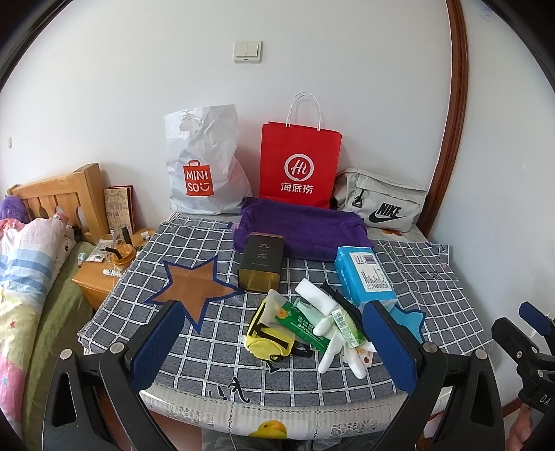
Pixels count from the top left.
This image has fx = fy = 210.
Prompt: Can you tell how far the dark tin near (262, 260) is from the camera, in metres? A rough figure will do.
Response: 0.40 metres

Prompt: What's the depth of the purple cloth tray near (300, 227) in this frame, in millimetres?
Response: 618 millimetres

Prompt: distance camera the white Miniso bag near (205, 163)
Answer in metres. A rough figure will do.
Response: 0.50 metres

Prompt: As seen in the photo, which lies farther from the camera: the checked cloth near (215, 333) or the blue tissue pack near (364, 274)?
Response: the blue tissue pack

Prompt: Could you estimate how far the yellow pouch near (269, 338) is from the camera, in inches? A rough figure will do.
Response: 12 inches

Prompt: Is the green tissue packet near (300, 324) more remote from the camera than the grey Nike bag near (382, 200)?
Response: no

